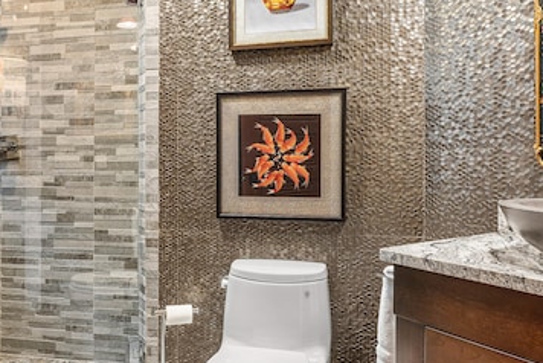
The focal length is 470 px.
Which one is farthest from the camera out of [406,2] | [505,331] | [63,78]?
[63,78]

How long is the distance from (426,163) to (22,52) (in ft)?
7.59

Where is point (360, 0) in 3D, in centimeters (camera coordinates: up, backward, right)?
(76, -200, 37)

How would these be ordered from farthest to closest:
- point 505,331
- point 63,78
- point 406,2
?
1. point 63,78
2. point 406,2
3. point 505,331

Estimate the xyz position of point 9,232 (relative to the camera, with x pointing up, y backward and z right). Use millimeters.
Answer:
(-301, -2703, -1548)

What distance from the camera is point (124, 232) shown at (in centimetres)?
259

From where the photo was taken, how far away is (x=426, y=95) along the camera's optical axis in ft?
6.15

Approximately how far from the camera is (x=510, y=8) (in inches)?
61.9

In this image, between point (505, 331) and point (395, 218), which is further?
point (395, 218)

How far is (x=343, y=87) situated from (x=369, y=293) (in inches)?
34.6

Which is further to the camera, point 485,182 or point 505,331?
point 485,182

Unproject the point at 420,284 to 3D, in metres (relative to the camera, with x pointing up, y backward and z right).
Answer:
(-0.23, -1.10, 0.33)

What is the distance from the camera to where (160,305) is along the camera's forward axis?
2163 mm

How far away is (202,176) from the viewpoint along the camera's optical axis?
2.15 m

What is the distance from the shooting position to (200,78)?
2129mm

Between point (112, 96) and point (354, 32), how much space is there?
4.60 feet

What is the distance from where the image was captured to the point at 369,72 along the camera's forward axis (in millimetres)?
2003

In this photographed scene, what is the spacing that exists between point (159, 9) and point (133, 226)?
3.72ft

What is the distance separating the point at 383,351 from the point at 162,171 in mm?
1201

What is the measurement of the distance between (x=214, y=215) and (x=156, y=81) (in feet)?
2.22

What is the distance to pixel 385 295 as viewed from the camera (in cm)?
163

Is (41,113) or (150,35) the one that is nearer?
(150,35)

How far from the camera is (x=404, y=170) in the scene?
6.52 ft
